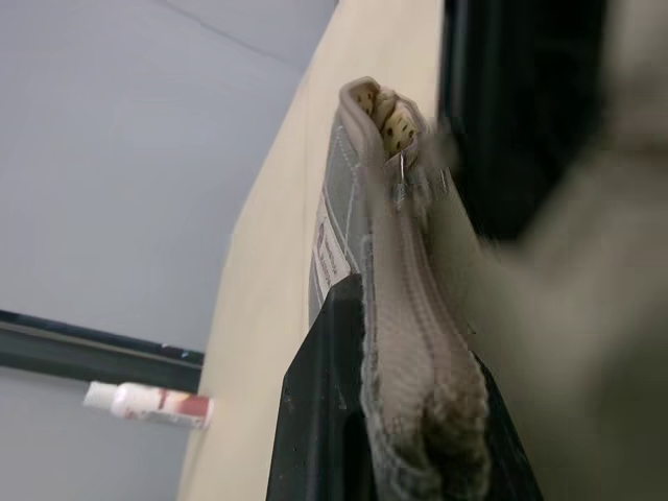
depth from camera for pixel [118, 351]
(Unit: centimeters) Just the number.
79.6
Could you estimate how far pixel [375, 265] is from the camera (centimeters)? Just the number.
6.8
Find the distance between pixel [310, 352] and pixel [186, 350]. (Unit: centimeters) Just the number.
86.5
Can you measure pixel [382, 269] to pixel [356, 356] (centimeters)? Just the number.
1.4
Does the gap between the lens and pixel [310, 352] exceed 3 cm?
Yep
What is the distance between the camera and pixel [356, 356] (centimeters)? Just the number.
6.1
Pixel [325, 39]: less than 80 cm from camera?
Yep
Determine the distance from pixel [375, 265] to pixel [325, 39]. (Unit: centimeters) Just the number.
53.8
